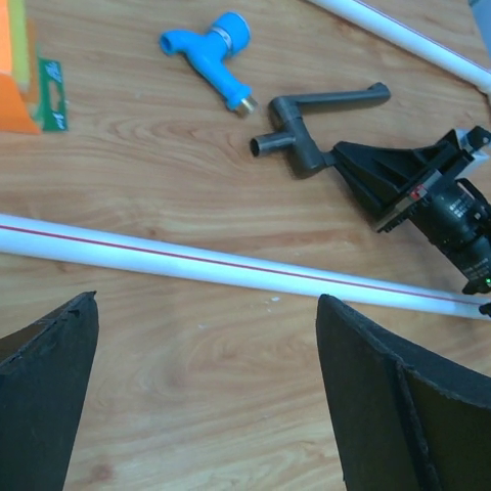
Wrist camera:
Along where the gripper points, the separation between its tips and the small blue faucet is 0.33 m.
